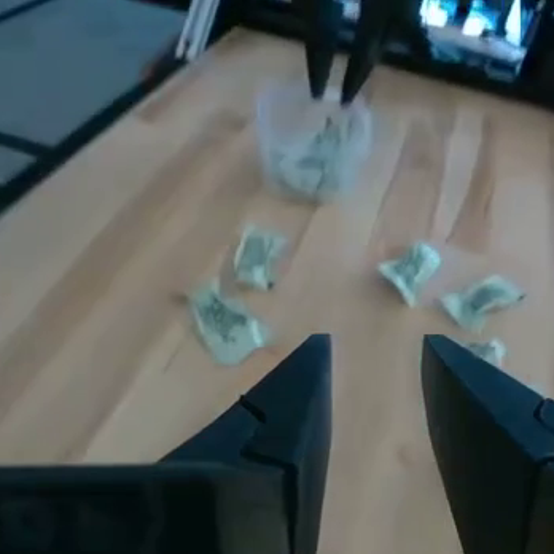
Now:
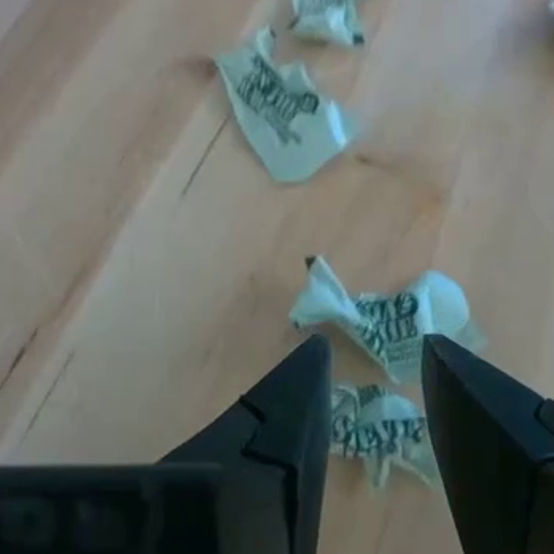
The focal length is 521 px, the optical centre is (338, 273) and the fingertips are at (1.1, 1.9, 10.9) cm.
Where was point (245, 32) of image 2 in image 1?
[205, 278]
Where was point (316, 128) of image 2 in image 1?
[244, 334]
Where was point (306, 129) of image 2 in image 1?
[238, 335]
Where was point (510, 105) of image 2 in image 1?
[356, 321]
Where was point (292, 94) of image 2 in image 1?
[231, 315]
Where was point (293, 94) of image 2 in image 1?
[231, 315]
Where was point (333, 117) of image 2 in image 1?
[254, 328]
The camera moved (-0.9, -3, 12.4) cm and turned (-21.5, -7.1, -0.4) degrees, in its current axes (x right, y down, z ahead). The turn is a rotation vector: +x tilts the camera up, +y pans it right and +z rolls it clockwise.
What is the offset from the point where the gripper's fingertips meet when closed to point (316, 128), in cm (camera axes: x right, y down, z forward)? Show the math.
In image 1: (244, 334)
Lens distortion: small
With the camera's turn undone = (244, 334) rotated by (21.5, 7.1, 0.4) degrees = (309, 135)
Shift in x = 309 - 316 = -7 px, too small to triangulate
Depth by eye ~ 16.2 cm
Right of the camera = (x - centre x) * depth / focal length = (316 - 338) * 16.2 / 521 = -0.7 cm
Down from the camera = (y - centre y) * depth / focal length = (128 - 273) * 16.2 / 521 = -4.5 cm
Offset = (right, down, depth) - fingertips = (-0.7, -4.5, 16.2) - (1.1, 1.9, 10.9) = (-1.8, -6.4, 5.3) cm
Is that point where the fingertips would close? no
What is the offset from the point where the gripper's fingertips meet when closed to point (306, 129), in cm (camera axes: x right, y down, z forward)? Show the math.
In image 1: (238, 335)
Lens distortion: small
With the camera's turn undone = (238, 335) rotated by (21.5, 7.1, 0.4) degrees = (303, 136)
Shift in y = 136 - 129 = 7 px, too small to triangulate
Depth by eye ~ 16.2 cm
Right of the camera = (x - centre x) * depth / focal length = (306 - 338) * 16.2 / 521 = -1.0 cm
Down from the camera = (y - centre y) * depth / focal length = (129 - 273) * 16.2 / 521 = -4.5 cm
Offset = (right, down, depth) - fingertips = (-1.0, -4.5, 16.2) - (1.1, 1.9, 10.9) = (-2.1, -6.4, 5.3) cm
Is that point where the fingertips would close? no
